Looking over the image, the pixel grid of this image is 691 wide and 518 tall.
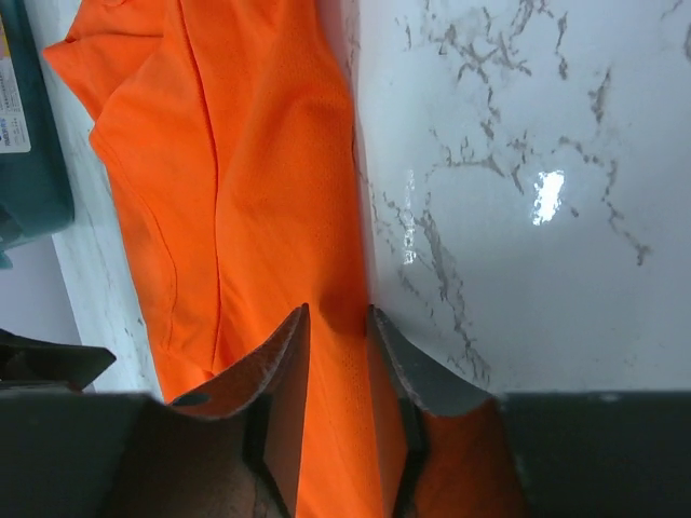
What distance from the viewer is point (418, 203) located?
0.13 metres

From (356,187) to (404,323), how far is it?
49mm

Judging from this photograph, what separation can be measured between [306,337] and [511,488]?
4.16 inches

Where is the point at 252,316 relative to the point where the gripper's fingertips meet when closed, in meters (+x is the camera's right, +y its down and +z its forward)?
(-0.040, 0.005, 0.045)

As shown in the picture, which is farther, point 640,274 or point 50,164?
point 50,164

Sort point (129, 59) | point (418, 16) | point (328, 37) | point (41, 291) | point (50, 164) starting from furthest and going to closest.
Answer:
point (41, 291), point (50, 164), point (129, 59), point (328, 37), point (418, 16)

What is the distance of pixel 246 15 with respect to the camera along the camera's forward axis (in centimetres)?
15.0

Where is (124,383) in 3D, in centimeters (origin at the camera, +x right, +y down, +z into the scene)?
(-26.6, 15.0, 50.9)

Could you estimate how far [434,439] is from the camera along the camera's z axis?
4.6 centimetres

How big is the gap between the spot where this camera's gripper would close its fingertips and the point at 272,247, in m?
0.04

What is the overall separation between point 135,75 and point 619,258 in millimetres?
230

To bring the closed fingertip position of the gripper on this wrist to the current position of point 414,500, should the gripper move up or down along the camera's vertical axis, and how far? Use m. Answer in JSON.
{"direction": "down", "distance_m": 0.018}

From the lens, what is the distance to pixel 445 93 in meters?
0.11

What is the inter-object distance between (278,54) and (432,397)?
11.5 centimetres

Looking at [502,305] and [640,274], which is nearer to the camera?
[640,274]

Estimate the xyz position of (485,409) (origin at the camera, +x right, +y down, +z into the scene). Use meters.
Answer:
(0.013, 0.013, 0.038)

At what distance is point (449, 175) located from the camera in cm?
11.7

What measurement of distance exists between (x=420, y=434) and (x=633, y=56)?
0.08 meters

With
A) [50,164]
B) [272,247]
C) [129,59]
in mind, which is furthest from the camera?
[50,164]

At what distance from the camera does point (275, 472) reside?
0.244ft

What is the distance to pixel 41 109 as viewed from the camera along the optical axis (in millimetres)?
409

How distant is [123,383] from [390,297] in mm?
482

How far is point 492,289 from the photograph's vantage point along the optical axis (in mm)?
116

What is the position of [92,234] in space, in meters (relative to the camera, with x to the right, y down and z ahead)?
(-0.259, -0.026, 0.432)

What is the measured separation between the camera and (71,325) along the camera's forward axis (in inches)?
27.09

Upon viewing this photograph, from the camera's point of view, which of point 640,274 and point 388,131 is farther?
point 388,131

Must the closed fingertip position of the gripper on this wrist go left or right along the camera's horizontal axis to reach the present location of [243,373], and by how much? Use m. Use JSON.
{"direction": "left", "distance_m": 0.019}
